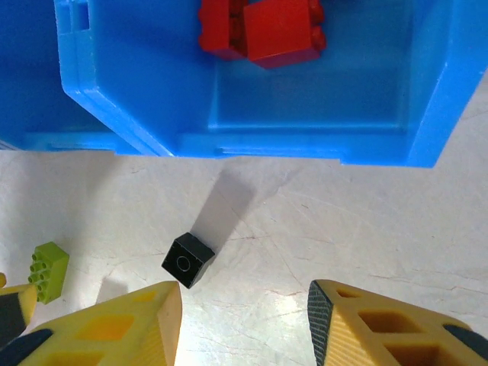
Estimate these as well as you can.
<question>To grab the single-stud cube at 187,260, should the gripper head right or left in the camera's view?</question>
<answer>left</answer>
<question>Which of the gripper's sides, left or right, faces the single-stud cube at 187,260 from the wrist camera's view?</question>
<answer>left</answer>
